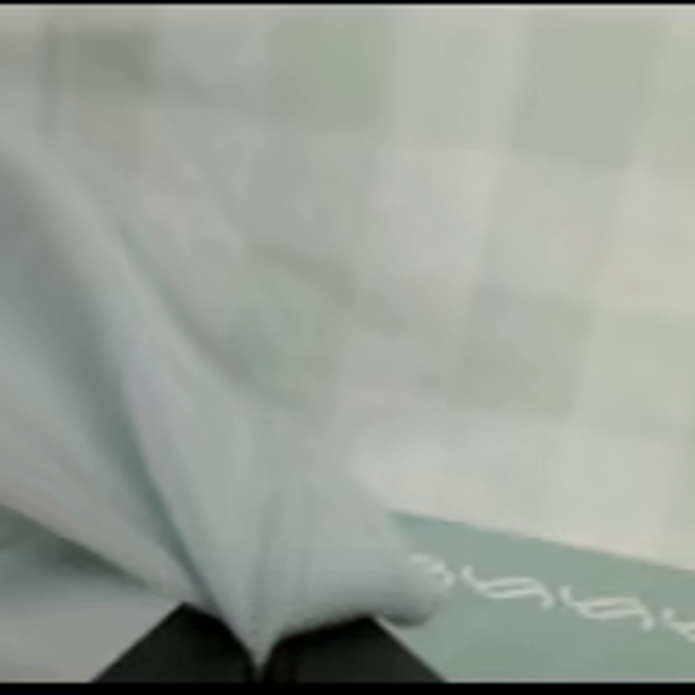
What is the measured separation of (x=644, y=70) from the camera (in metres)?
0.299

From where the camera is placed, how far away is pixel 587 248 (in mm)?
311

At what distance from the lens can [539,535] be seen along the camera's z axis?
13.06 inches

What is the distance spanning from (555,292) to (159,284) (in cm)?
13.4

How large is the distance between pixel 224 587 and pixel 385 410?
16.6 cm

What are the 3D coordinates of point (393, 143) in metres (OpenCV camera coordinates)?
(0.015, -0.066, 0.307)

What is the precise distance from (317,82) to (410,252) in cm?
6.3

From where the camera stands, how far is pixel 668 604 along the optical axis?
0.332m

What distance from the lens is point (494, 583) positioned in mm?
334

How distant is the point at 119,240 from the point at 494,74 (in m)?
0.133

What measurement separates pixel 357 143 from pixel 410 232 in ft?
0.111

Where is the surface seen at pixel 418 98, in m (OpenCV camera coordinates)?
(0.022, -0.079, 0.304)

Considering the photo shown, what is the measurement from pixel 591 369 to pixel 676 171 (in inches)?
2.65

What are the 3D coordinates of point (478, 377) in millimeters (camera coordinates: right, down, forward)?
(45, 11, 322)

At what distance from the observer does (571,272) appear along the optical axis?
0.313m

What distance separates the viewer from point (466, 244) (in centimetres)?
31.3

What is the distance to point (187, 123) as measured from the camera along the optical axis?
1.016 ft

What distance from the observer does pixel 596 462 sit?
0.326 metres
